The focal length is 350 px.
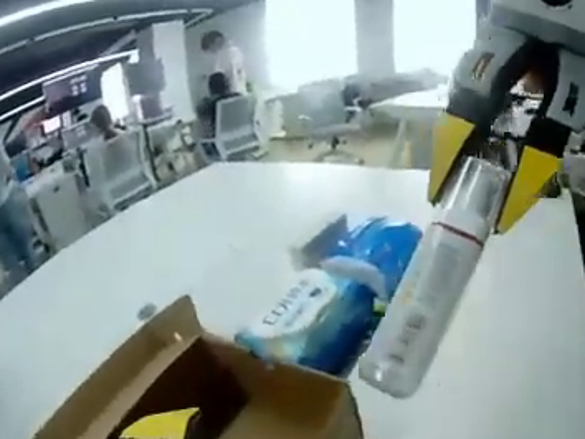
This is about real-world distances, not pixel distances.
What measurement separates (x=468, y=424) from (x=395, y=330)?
195mm

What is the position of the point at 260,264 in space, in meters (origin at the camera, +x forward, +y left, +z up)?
(0.574, 0.054, -0.072)

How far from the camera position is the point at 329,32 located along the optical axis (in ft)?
16.388

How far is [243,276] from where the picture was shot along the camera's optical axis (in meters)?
0.553

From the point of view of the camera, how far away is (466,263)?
0.139 metres

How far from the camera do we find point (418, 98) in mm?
2549

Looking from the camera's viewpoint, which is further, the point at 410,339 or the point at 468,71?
the point at 468,71

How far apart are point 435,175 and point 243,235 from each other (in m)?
0.556

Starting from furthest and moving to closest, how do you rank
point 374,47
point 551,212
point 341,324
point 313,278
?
point 374,47 → point 551,212 → point 313,278 → point 341,324

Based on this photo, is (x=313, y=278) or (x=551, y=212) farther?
(x=551, y=212)

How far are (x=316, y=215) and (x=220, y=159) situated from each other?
258.1 cm

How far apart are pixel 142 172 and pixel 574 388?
3118 mm

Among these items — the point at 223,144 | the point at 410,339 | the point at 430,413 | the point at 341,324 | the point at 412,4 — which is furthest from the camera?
the point at 412,4

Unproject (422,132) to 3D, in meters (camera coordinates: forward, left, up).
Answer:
(2.361, -0.901, 0.648)

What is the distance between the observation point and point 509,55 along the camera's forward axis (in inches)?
6.29

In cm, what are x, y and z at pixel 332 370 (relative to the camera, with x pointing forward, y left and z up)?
(32.9, -3.5, -15.1)

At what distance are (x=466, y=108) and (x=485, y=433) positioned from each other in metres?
0.267

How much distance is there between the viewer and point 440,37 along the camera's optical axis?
4156mm

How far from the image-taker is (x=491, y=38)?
0.546 ft

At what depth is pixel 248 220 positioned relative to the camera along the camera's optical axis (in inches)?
29.56

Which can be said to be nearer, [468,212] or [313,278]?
[468,212]

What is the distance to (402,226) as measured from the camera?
19.07 inches

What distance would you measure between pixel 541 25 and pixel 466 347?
0.322 meters
